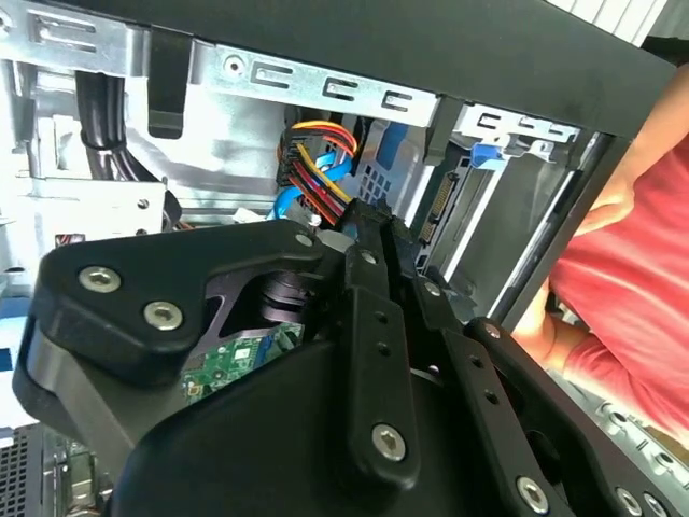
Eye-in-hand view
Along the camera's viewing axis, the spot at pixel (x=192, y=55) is 10.4 cm out.
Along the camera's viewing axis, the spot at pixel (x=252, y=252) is 9.7 cm out.
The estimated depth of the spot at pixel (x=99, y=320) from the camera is 6.4 cm.
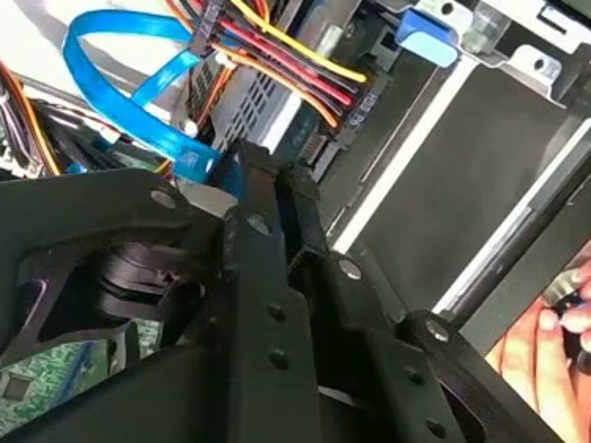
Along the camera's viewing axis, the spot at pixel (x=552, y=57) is 19.1 cm out.
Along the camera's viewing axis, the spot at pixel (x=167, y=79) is 25.6 cm out.
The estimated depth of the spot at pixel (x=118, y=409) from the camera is 7.0 cm.
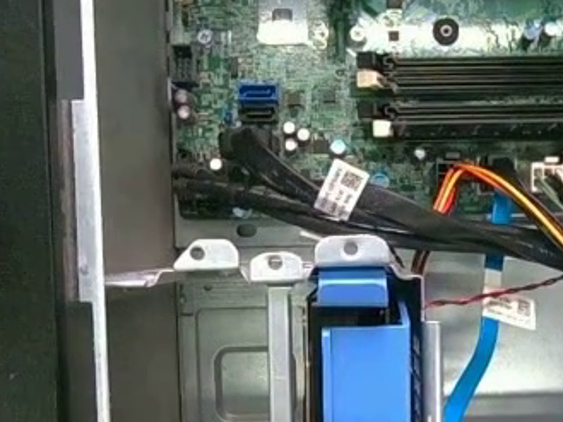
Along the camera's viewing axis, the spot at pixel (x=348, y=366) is 15.8 cm out.
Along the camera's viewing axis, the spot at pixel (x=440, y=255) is 31.3 cm out.
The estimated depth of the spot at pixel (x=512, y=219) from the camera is 25.8 cm.
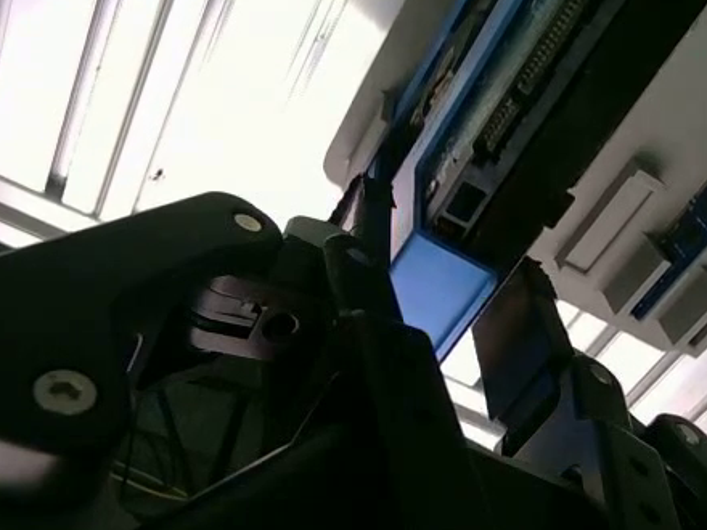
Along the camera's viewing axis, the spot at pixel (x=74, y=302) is 7.7 cm out.
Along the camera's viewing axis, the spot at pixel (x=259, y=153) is 29.8 cm out.
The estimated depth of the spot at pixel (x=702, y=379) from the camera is 33.9 cm.
